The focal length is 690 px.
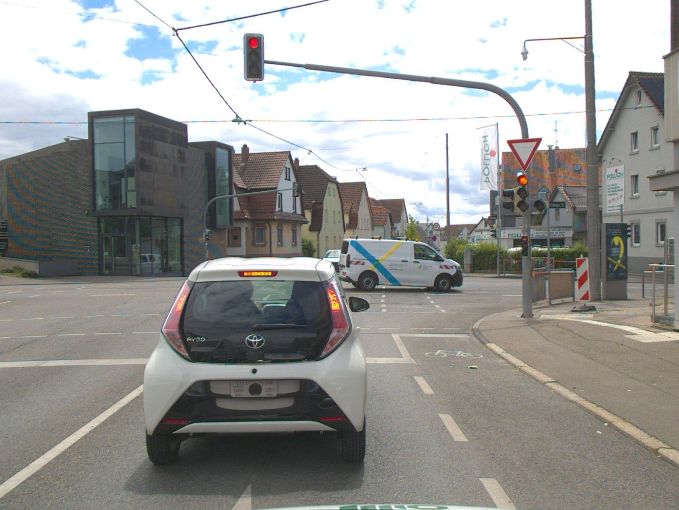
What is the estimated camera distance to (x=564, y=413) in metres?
6.76

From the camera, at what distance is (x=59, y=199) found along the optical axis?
44.4 meters

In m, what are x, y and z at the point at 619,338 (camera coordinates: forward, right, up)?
(11.25, 4.64, -1.31)

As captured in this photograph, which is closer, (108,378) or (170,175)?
(108,378)

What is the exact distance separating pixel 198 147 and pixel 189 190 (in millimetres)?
4801

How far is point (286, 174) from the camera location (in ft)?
215

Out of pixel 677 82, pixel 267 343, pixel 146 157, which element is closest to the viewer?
pixel 267 343

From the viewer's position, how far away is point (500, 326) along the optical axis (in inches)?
547

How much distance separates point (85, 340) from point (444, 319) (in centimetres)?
797

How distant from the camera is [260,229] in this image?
62.6 metres

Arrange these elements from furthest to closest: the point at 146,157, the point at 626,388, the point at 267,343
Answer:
the point at 146,157 → the point at 626,388 → the point at 267,343

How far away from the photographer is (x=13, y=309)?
2048 cm

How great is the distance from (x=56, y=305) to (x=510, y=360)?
1566 centimetres

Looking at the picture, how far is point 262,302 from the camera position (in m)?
6.72

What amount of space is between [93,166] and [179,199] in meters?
5.85

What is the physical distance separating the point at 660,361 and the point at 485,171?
4627 centimetres

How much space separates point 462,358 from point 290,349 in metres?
5.88

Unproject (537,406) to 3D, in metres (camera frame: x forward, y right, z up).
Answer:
(7.11, 2.06, -1.50)

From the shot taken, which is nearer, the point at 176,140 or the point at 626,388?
the point at 626,388

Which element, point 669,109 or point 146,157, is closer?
point 669,109

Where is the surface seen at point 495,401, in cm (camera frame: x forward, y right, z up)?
(732, 168, -149)

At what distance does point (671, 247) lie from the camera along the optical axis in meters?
12.5

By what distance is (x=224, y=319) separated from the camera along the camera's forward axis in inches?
191
